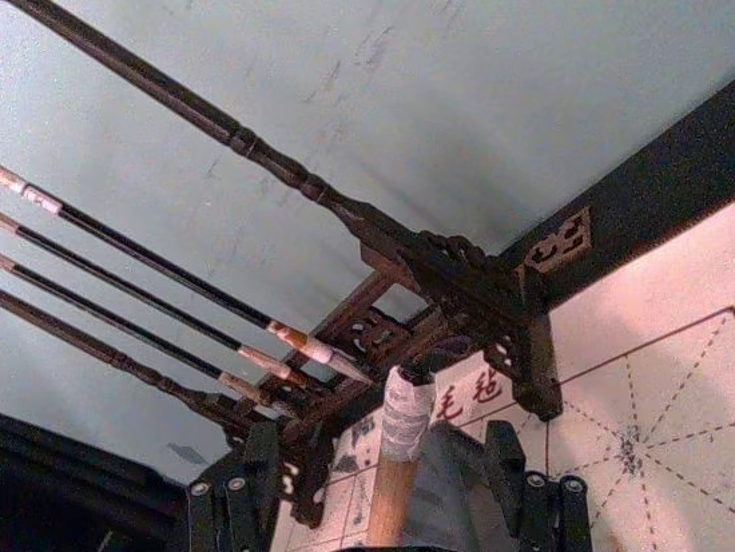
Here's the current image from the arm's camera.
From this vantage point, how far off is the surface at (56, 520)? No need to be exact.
857 millimeters
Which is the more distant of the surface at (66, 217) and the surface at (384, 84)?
the surface at (384, 84)
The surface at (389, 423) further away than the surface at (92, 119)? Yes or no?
no
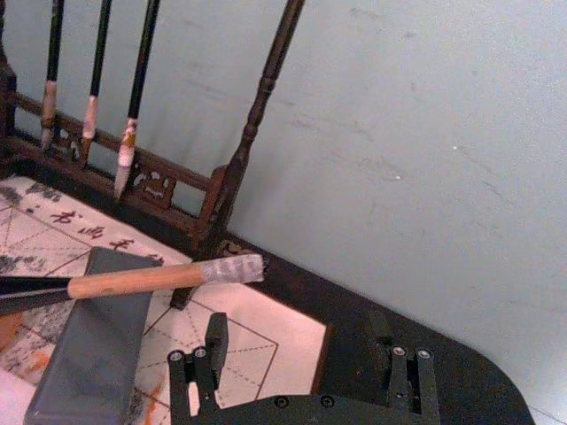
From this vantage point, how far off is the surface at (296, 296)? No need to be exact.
387 millimeters
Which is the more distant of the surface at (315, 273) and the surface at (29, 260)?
the surface at (315, 273)
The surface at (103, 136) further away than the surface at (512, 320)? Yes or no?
no
